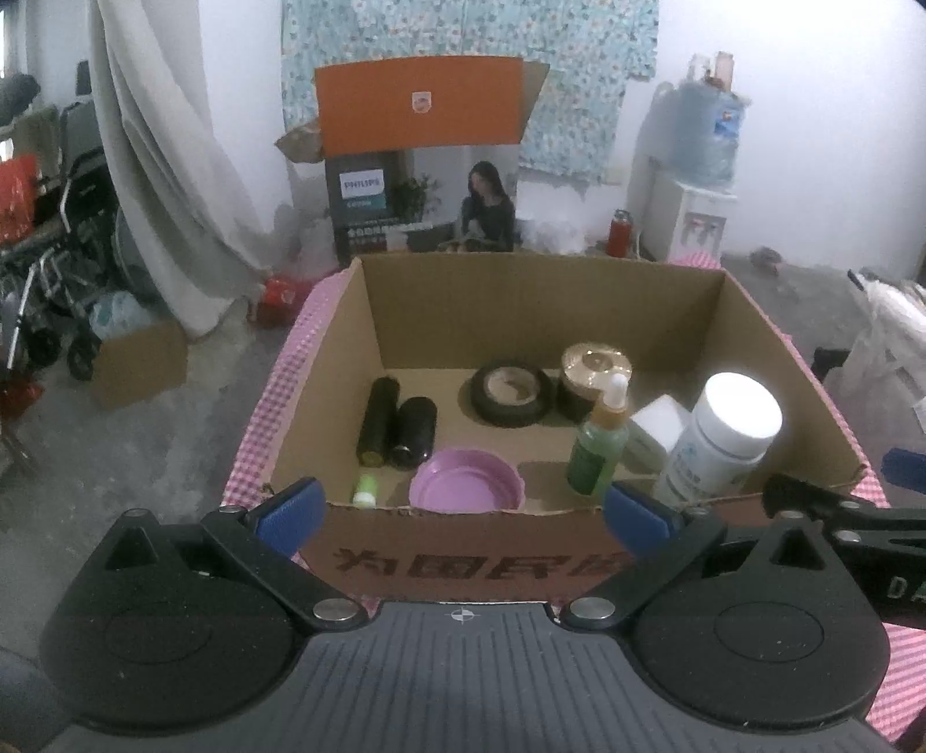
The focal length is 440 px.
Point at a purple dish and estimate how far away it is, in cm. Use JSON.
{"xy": [466, 481], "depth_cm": 28.9}
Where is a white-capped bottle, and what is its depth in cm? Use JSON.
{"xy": [718, 441], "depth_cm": 19.8}
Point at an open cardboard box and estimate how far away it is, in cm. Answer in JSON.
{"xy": [463, 556], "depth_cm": 18.7}
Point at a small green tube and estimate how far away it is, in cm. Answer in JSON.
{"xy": [366, 490], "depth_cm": 27.9}
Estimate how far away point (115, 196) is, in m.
0.967
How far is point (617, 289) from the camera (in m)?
0.327
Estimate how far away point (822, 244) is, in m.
1.562
